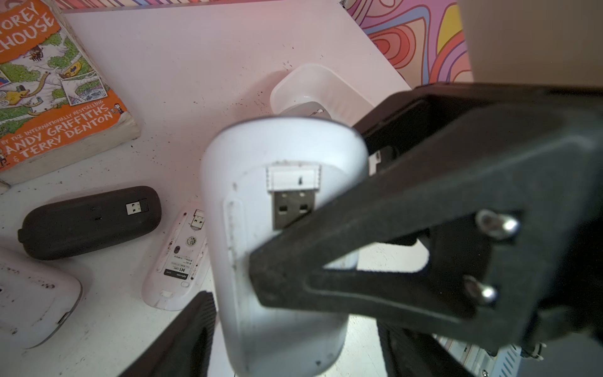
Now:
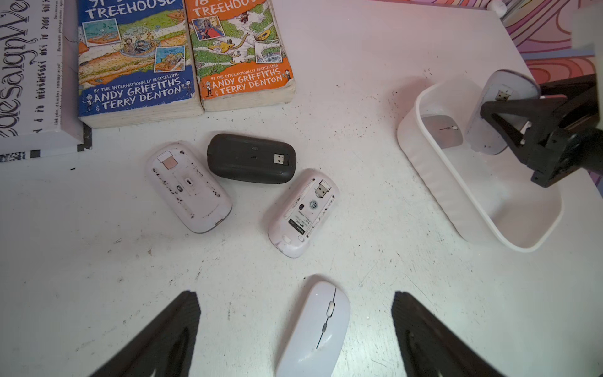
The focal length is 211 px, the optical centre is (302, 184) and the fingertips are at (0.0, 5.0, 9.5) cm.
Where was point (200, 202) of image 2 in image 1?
[24, 307]
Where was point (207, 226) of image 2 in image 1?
[44, 332]
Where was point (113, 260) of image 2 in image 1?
out of view
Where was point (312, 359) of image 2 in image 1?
out of view
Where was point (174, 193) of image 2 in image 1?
out of view
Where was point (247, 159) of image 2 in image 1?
[86, 225]
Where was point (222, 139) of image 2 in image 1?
[40, 215]
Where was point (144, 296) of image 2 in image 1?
out of view
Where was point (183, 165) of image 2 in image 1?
out of view
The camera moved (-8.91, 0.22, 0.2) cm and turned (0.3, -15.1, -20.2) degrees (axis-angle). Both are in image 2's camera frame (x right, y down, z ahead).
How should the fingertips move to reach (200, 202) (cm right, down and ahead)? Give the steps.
Same point in image 1: (24, 307)
Lens distortion: small
Without the rotation = (24, 307) rotated by (-0.3, 15.1, 20.2) degrees = (121, 208)
Parallax in x = 121 − 200 = -79 px
Pixels from centre = 121 − 302 = -181 px
Depth = (focal length × move right − pixels from centre × move ahead) ÷ parallax = (211 × (-8.91) − (-181) × 0.2) ÷ (-79) = (-1880.01 − (-36.2)) ÷ (-79) = -1843.81 ÷ (-79) = 23.3 cm
Right of the camera ≈ -11.2 cm
Down from the camera ≈ 1.8 cm
From the fingertips = (right, down, depth) − fingertips = (-11.2, 1.8, 23.3) − (0.0, 5.0, 9.5) = (-11.2, -3.2, 13.8) cm
Between the fingers? no
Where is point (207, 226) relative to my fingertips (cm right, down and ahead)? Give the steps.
Same point in image 1: (44, 332)
Lens distortion: small
Without the rotation = (44, 332) rotated by (-0.3, 15.1, 20.2) degrees = (126, 231)
Parallax in x = 126 − 207 = -81 px
Pixels from centre = 126 − 302 = -176 px
Depth = (focal length × move right − pixels from centre × move ahead) ÷ parallax = (211 × (-8.91) − (-176) × 0.2) ÷ (-81) = (-1880.01 − (-35.2)) ÷ (-81) = -1844.81 ÷ (-81) = 22.8 cm
Right of the camera ≈ -10.2 cm
Down from the camera ≈ 4.2 cm
From the fingertips = (right, down, depth) − fingertips = (-10.2, 4.2, 22.8) − (0.0, 5.0, 9.5) = (-10.2, -0.8, 13.3) cm
Between the fingers? no
